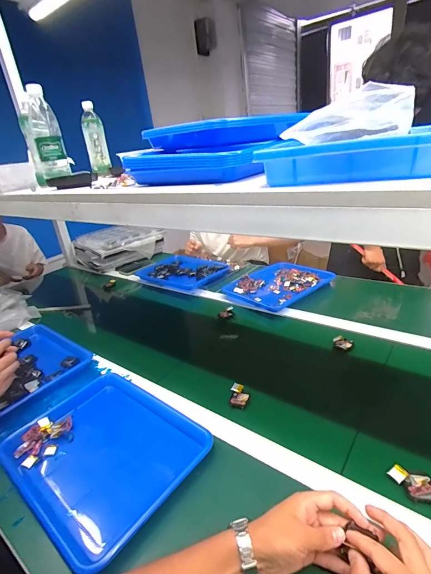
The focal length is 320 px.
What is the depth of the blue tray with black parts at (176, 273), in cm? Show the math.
Opposite edges: (135, 274), (230, 267)
True span ≈ 38.5 cm
Span in pixels = sqrt((230 - 135)^2 + (274 - 267)^2) = 95 px
Depth = focal length * true span / span in pixels = 320 * 38.5 / 95 = 129.7 cm
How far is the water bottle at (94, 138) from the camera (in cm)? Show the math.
Opposite edges: (86, 100), (102, 176)
True span ≈ 24.5 cm
Span in pixels = sqrt((102 - 86)^2 + (176 - 100)^2) = 78 px
Depth = focal length * true span / span in pixels = 320 * 24.5 / 78 = 100.5 cm
